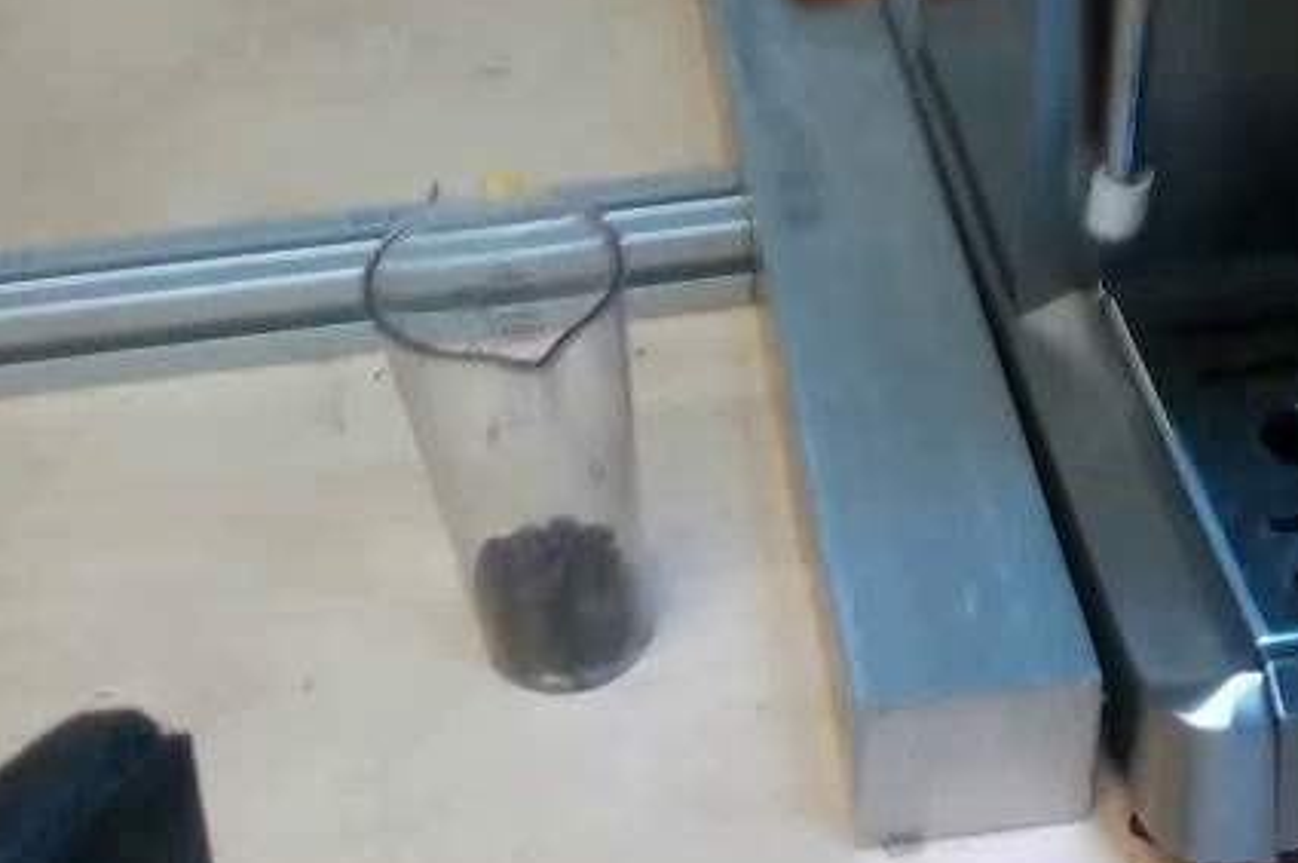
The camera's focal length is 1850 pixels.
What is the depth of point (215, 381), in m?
0.516
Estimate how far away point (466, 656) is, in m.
0.442
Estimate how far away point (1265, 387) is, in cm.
41.7
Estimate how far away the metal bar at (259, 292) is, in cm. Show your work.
Physical span ≈ 3.6 cm
Edge pixels: (252, 228), (268, 358)
Span in pixels = sqrt((268 - 252)^2 + (358 - 228)^2) = 131 px
Depth = focal length * physical span / span in pixels = 1850 * 3.6 / 131 = 50.8 cm
